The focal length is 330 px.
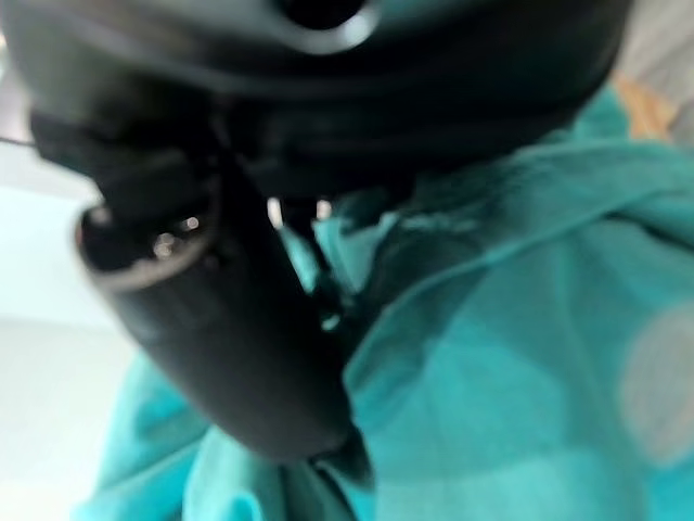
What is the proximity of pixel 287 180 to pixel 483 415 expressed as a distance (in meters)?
0.07

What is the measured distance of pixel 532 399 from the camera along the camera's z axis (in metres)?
0.07

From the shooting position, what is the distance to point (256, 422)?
66 millimetres

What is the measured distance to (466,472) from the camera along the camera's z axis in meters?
0.07

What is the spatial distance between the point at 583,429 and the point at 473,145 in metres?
0.06

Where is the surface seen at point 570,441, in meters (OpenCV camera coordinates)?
(0.047, 0.035, 0.068)

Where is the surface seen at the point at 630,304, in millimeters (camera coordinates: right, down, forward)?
(65, 8, 74)

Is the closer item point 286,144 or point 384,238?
point 286,144

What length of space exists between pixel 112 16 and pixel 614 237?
0.347 feet

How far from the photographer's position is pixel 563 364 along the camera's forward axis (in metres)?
0.07

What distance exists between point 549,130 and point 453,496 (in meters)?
0.08

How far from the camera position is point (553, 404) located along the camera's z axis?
7.1cm

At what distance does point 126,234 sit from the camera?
0.05 metres

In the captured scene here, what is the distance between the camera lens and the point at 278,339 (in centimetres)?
6.0

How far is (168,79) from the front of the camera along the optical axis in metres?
0.05

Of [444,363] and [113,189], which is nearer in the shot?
[113,189]

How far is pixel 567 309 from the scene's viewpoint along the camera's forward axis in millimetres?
76

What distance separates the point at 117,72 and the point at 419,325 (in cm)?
7.2

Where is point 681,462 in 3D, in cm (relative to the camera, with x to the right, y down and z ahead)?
(6.9, 4.0, 6.6)

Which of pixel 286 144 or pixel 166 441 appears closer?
pixel 286 144

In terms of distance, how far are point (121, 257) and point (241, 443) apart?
4.6 centimetres
